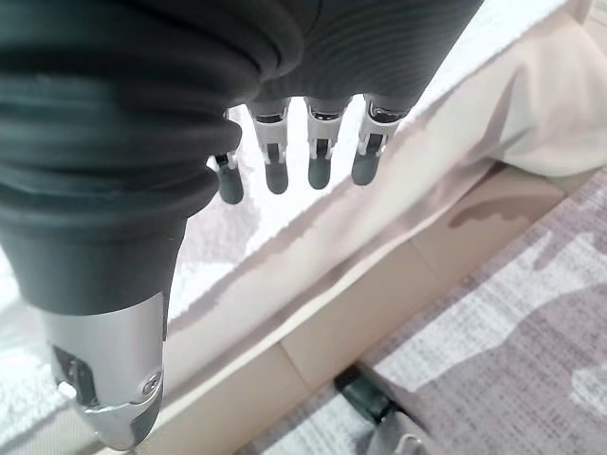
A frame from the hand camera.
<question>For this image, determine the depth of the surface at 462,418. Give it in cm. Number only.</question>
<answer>54.0</answer>
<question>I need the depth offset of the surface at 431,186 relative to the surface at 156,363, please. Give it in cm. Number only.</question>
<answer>28.1</answer>
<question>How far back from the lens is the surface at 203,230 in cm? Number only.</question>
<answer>26.4</answer>
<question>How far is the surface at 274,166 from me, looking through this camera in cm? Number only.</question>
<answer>16.1</answer>
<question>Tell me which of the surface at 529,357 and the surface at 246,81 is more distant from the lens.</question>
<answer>surface at 529,357</answer>
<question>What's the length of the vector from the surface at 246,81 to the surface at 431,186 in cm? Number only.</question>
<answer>34.9</answer>
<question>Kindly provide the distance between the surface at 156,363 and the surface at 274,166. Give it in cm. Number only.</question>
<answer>11.3</answer>
